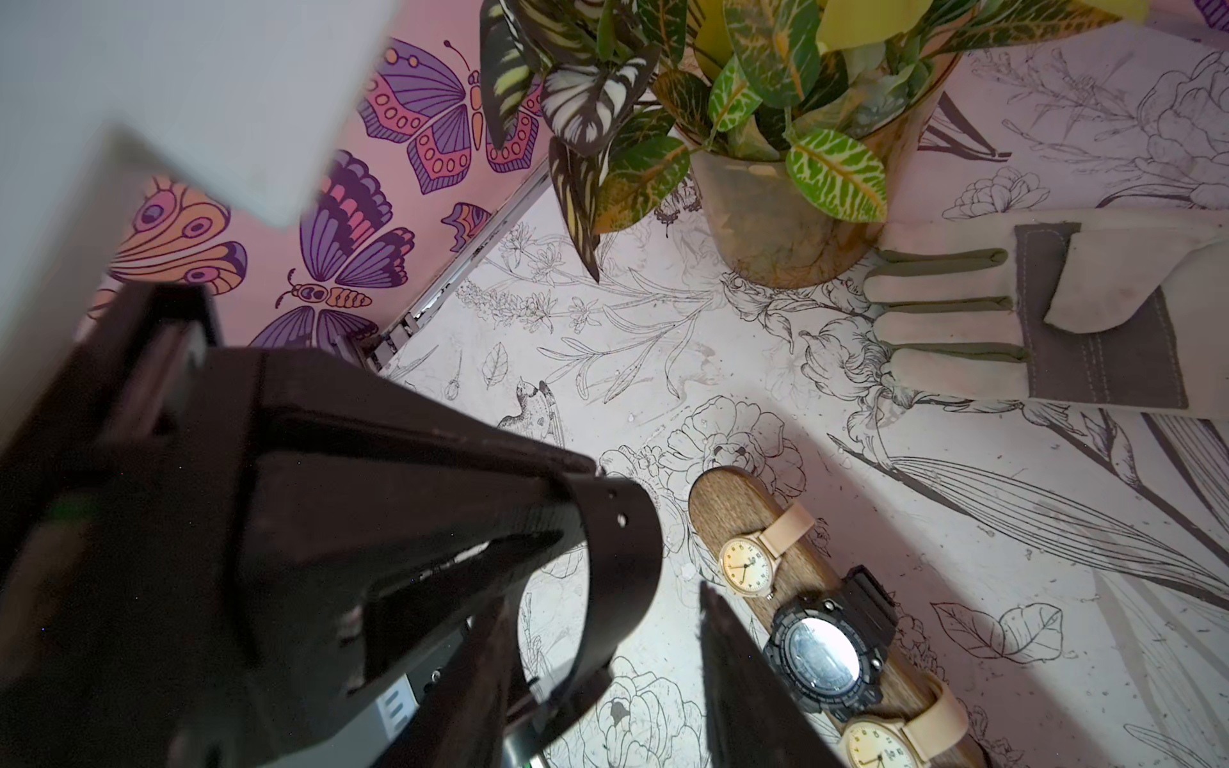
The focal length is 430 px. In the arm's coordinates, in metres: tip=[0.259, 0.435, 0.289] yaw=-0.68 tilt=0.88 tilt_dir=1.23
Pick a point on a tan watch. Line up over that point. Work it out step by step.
Tan watch: pixel (748, 562)
Going straight down, the gripper lands at: (606, 622)
Offset right in the picture ≈ 0.016 m
Offset up in the picture ≈ 0.008 m
Picture right, in the arm's axes = (cos(yaw), sin(yaw)) = (cos(-0.68), sin(-0.68)) = (0.778, -0.629)
Picture up, in the arm's axes = (-sin(yaw), cos(yaw)) = (0.629, 0.778)
Move = offset right × picture right + offset up × picture up = 0.016 × (0.778, -0.629) + 0.008 × (0.629, 0.778) = (0.017, -0.004) m
Target = tip + move = (0.259, 0.435) + (0.017, -0.004) = (0.276, 0.431) m
Distance to move = √(0.017² + (-0.004)²) = 0.017 m
Already lined up (within 0.02 m)? 0.017 < 0.02, so yes
